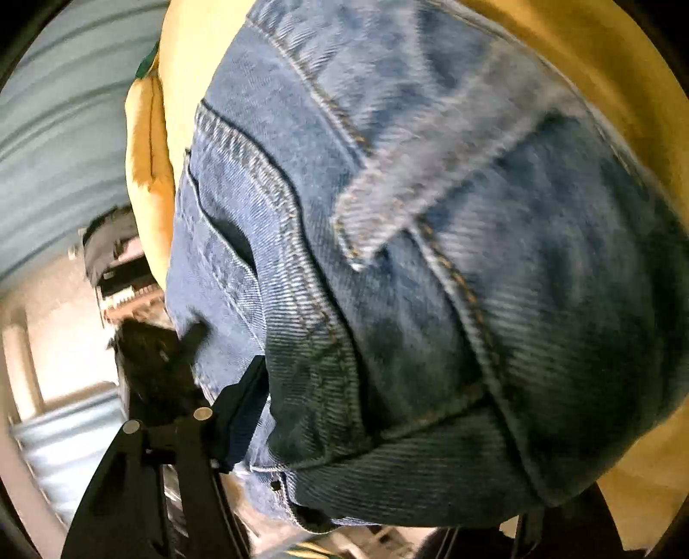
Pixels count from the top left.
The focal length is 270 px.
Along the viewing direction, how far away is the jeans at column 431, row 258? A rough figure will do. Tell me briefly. Estimated at 57 mm.
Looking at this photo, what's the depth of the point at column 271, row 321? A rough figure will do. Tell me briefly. It's roughly 93 mm from the lens.
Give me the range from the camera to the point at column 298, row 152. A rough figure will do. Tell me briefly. Maybe 75 mm.
